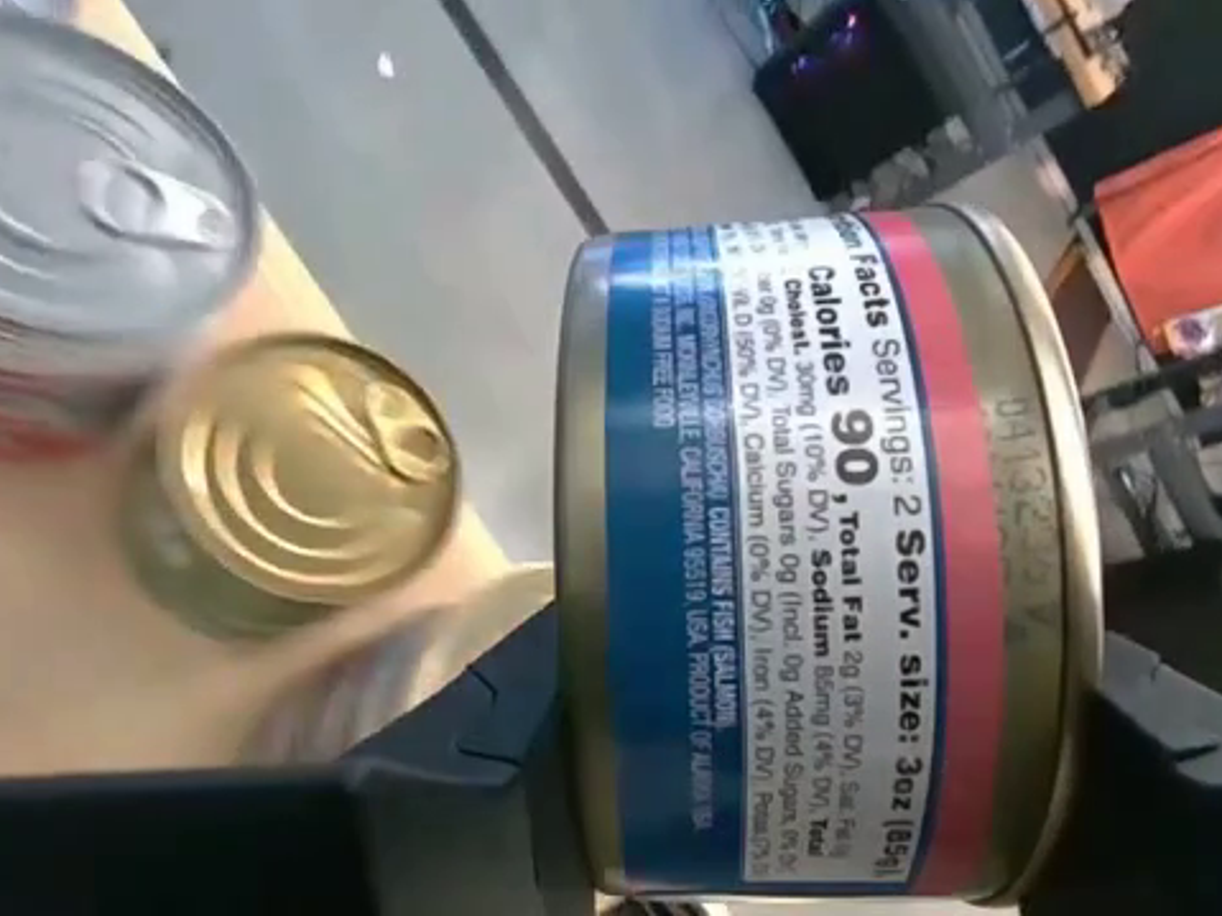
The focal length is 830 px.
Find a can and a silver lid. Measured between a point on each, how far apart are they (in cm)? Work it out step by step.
Can: at (827, 511), depth ~ 6.6 cm
Silver lid: at (75, 210), depth ~ 19.3 cm
Gap in the image plane ~ 17.2 cm
Depth gap = 19.3 - 6.6 = 12.7 cm
Distance = sqrt(gap in the image plane**2 + depth gap**2) = sqrt(17.2**2 + 12.7**2) = 21.4 cm
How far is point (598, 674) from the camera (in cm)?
6.6
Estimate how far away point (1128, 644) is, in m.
0.08
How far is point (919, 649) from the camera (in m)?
0.07
